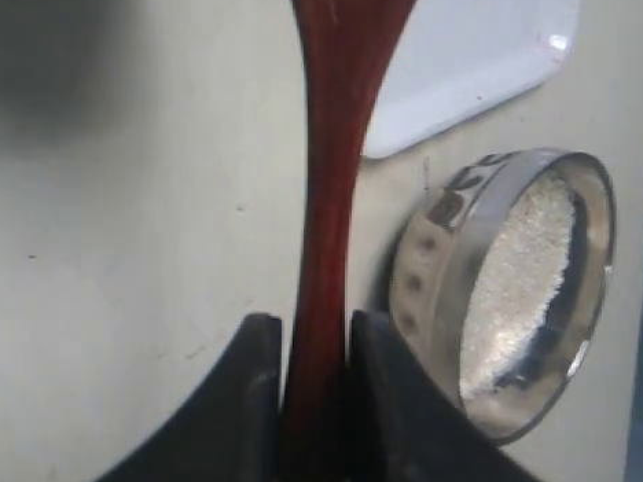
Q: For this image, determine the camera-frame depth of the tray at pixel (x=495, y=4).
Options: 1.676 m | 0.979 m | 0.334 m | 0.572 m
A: 0.334 m
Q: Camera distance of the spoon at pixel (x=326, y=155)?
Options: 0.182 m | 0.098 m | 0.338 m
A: 0.098 m
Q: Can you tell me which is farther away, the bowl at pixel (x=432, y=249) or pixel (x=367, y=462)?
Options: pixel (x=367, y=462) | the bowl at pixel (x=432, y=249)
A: the bowl at pixel (x=432, y=249)
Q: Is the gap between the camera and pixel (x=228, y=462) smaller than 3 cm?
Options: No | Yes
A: No
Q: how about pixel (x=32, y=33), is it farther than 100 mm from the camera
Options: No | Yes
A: Yes
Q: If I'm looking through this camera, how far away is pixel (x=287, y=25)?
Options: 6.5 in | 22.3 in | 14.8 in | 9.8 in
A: 9.8 in
